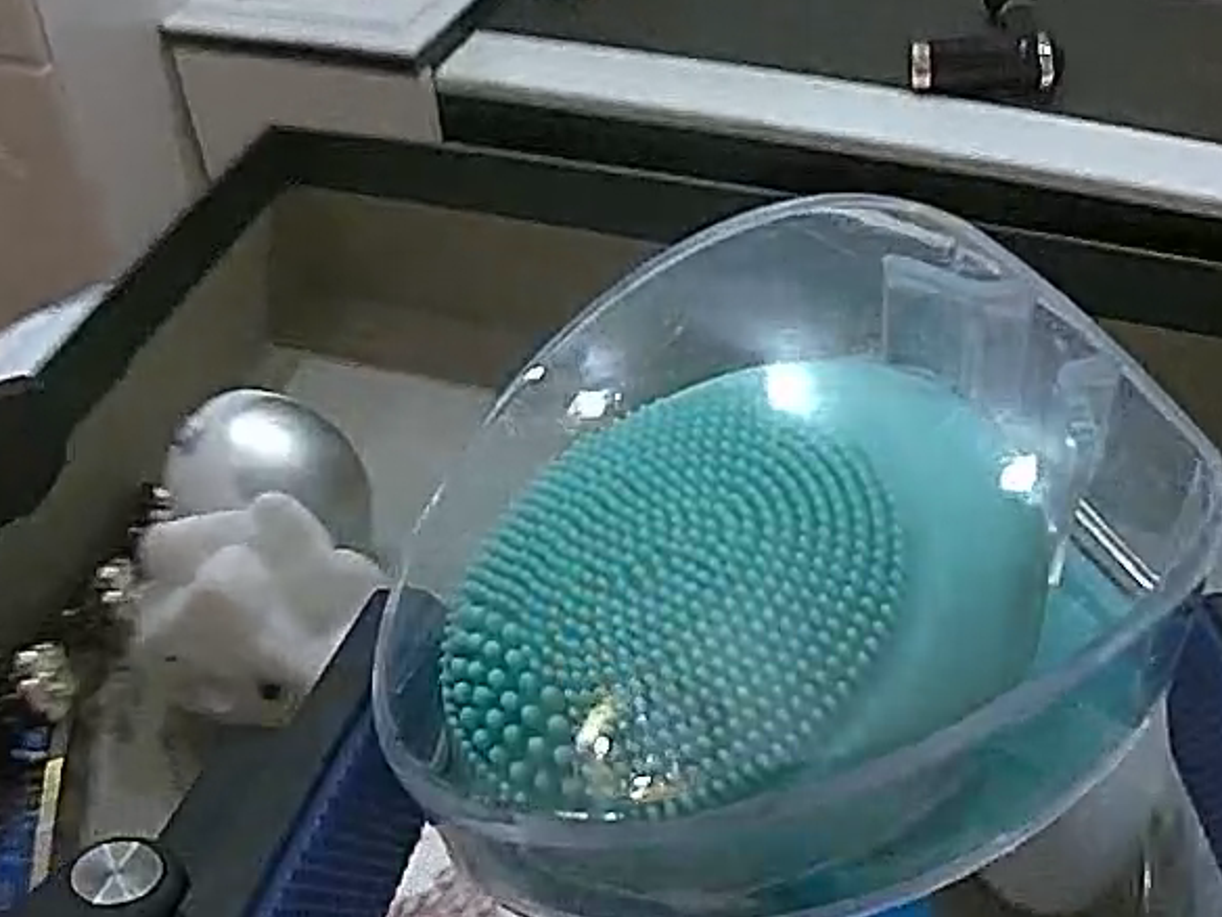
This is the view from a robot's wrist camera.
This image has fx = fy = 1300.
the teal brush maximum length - 49 millimeters.
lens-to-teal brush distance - 97 millimeters.
